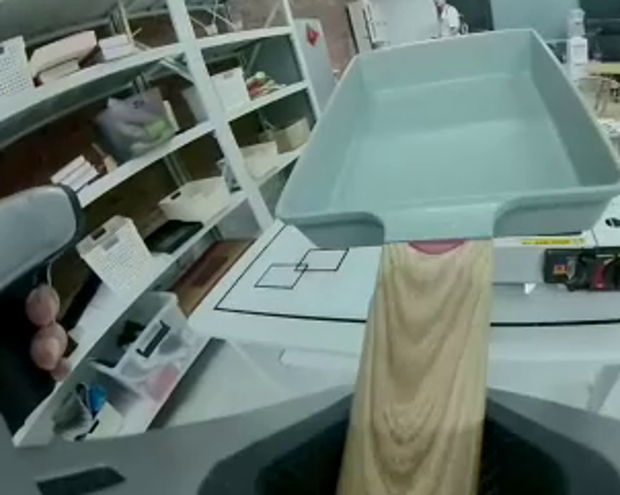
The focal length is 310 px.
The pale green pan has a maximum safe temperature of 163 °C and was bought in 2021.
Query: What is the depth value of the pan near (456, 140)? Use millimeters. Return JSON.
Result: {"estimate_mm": 153}
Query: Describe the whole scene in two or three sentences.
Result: A pale green rectangular pan with a wood-patterned handle is seen over a white surface marked with black lines. On the left, white shelves hold baskets, boxes and other items, and part of a person's hand is visible at the edge. More of a cluttered room can be seen in the background.
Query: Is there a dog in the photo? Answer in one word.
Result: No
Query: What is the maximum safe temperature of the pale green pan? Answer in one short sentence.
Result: Its maximum safe temperature is 163 °C.
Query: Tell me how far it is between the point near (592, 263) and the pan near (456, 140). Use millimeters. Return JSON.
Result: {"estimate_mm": 278}
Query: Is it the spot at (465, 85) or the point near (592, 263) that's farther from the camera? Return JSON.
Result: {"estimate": "point near (592, 263)"}
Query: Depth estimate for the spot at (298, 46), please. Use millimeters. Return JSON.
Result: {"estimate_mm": 2213}
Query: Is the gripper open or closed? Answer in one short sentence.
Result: The gripper is closed around the wood-patterned handle.
